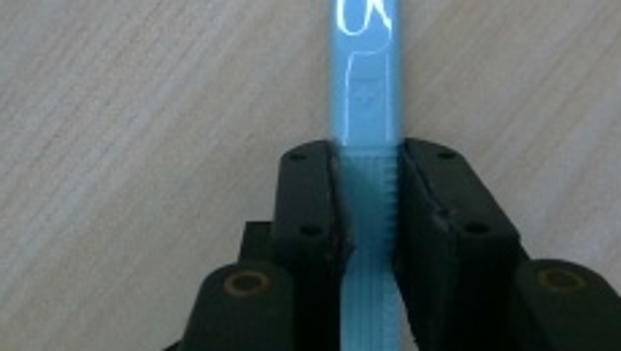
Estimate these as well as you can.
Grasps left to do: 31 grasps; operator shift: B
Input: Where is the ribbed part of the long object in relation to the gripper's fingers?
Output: The ribbed part is between the gripper's two black fingers.
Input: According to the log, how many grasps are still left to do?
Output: 31 grasps
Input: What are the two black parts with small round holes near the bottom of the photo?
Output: Gripper fingers
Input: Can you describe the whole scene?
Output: A black two-fingered gripper is around a long, light blue object with a ribbed section and a shiny, smoother section. Behind it is a pale surface with a wood-like grain.
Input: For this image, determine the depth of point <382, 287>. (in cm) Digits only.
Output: 9.5
